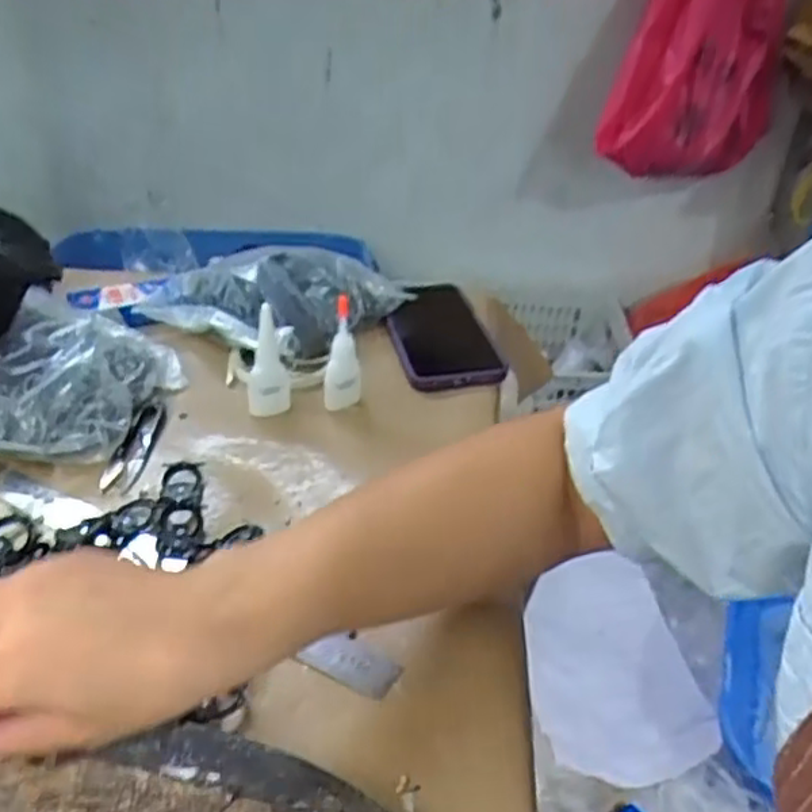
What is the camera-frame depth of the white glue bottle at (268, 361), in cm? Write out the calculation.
Edge pixels: (262, 304), (272, 416)
Physical span across the line of sight ~ 8.3 cm
Span in the image = sqrt((272 - 262)**2 + (416 - 304)**2) = 112 px
Focal length ~ 810 px
Distance from the camera = focal length * physical span / span in the image = 810 * 8.3 / 112 = 60.0 cm
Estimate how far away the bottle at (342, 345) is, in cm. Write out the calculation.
Edge pixels: (342, 293), (342, 410)
Physical span across the line of sight ~ 8.7 cm
Span in the image = 410 - 293 = 117 px
Distance from the camera = focal length * physical span / span in the image = 810 * 8.7 / 117 = 60.2 cm
